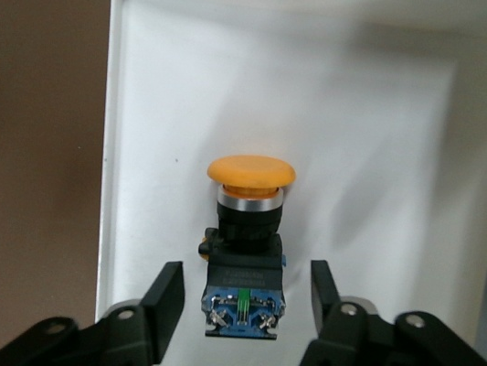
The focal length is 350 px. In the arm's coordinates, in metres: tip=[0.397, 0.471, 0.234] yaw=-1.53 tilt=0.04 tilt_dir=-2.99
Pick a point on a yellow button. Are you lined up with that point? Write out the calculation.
Yellow button: at (248, 242)
Going straight down, the gripper lands at: (246, 276)
Gap right in the image ≈ 0.002 m
Gap up in the image ≈ 0.018 m
Image right, in the arm's axes = (cos(yaw), sin(yaw)) = (cos(-1.53), sin(-1.53)) = (0.041, -0.999)
Image up, in the arm's axes = (-sin(yaw), cos(yaw)) = (0.999, 0.041)
Move = gap right * image right + gap up * image up = 0.002 * (0.041, -0.999) + 0.018 * (0.999, 0.041) = (0.018, -0.001) m
Goal = tip + move = (0.397, 0.471) + (0.018, -0.001) = (0.415, 0.470) m
Distance to move = sqrt(0.018^2 + (-0.001)^2) = 0.018 m
Lined up (within 0.02 m)? 0.018 < 0.02, so yes
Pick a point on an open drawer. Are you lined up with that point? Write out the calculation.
Open drawer: at (359, 91)
Going straight down, the gripper lands at: (246, 276)
Gap right in the image ≈ 0.057 m
Gap up in the image ≈ 0.085 m
Image right, in the arm's axes = (cos(yaw), sin(yaw)) = (cos(-1.53), sin(-1.53)) = (0.041, -0.999)
Image up, in the arm's axes = (-sin(yaw), cos(yaw)) = (0.999, 0.041)
Move = gap right * image right + gap up * image up = 0.057 * (0.041, -0.999) + 0.085 * (0.999, 0.041) = (0.087, -0.053) m
Goal = tip + move = (0.397, 0.471) + (0.087, -0.053) = (0.484, 0.418) m
Distance to move = sqrt(0.087^2 + (-0.053)^2) = 0.102 m
Lined up (within 0.02 m)? 0.102 >= 0.02, so no
